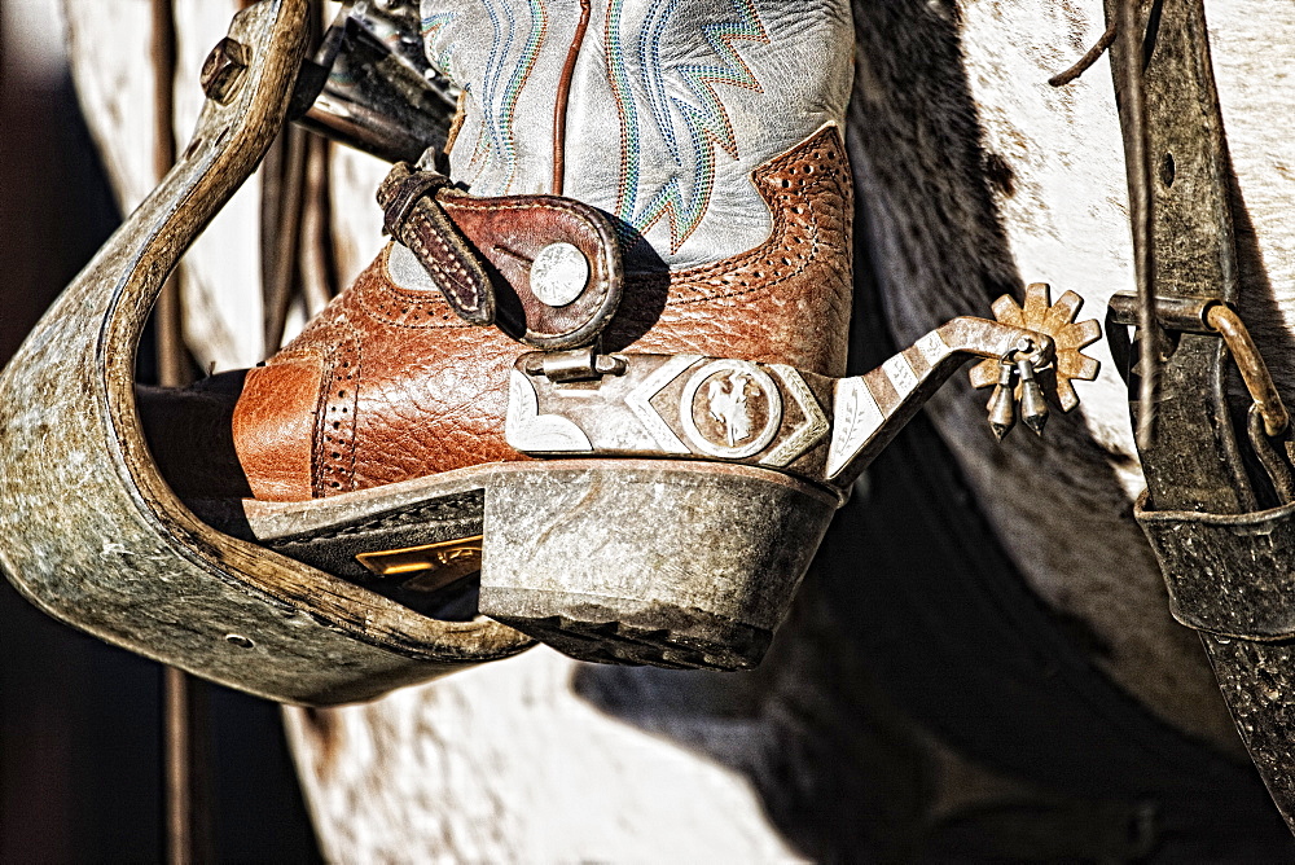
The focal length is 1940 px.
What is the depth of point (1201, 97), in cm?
51.3
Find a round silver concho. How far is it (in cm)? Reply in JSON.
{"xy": [731, 409], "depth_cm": 51.7}
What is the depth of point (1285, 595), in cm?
50.9
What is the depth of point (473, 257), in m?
0.529
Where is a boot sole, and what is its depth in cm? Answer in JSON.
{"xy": [582, 548], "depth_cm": 52.5}
